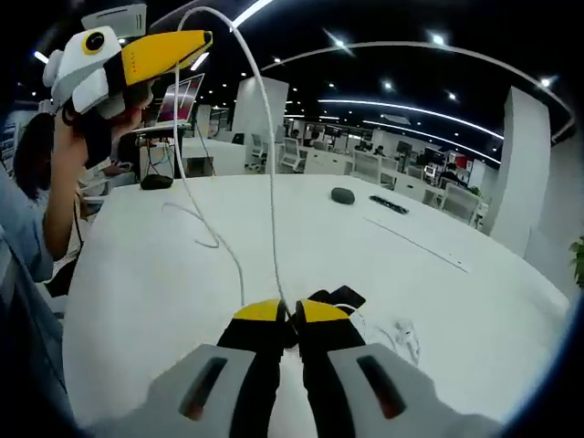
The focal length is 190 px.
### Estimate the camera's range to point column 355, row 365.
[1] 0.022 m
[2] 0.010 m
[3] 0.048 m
3

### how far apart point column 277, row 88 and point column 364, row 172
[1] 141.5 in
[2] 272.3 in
1

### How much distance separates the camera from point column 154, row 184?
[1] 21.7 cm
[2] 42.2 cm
2

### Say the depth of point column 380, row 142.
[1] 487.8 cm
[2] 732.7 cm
1

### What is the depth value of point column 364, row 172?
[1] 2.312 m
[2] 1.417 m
1

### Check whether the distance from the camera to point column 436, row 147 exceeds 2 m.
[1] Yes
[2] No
1

